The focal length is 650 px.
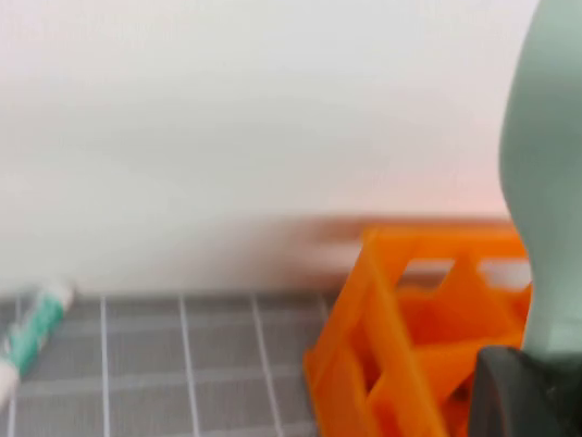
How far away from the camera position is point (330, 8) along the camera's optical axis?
0.312 meters

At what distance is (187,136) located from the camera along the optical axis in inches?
13.95

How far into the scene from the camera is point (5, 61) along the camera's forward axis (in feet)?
0.995

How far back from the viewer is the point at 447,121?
1.255 ft

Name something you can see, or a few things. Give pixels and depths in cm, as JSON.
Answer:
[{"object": "orange holder", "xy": [411, 374], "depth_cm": 30.6}]

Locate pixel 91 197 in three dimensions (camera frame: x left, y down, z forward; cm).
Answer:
(11.3, -1.2, 37.5)

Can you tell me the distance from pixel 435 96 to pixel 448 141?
39 mm

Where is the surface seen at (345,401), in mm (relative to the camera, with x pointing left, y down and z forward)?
(-31, 103, 367)

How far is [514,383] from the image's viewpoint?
94 millimetres

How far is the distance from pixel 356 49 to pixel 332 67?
0.015m

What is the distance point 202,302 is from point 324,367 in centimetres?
11.4

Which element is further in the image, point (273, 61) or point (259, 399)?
point (259, 399)

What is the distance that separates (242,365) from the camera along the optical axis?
445mm

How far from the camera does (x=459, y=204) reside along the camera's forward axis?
443 mm

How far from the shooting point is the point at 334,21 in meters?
0.318

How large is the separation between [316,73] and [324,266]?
17.2cm

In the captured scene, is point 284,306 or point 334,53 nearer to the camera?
point 334,53
